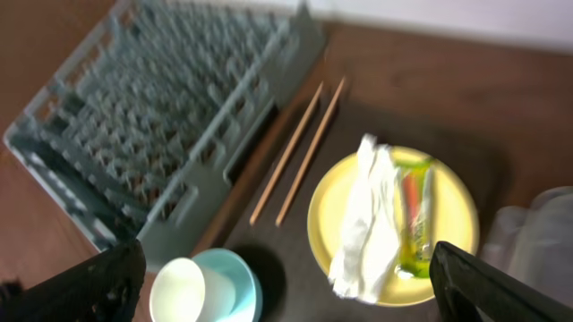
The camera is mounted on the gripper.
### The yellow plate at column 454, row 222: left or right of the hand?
right

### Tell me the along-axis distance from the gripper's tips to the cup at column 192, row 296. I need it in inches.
6.0

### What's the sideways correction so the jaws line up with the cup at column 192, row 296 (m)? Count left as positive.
+0.101

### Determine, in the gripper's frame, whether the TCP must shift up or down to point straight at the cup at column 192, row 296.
down

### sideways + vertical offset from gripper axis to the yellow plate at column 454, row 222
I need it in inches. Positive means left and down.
[-7.5, +5.0]

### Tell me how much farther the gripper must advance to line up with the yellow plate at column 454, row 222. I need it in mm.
194

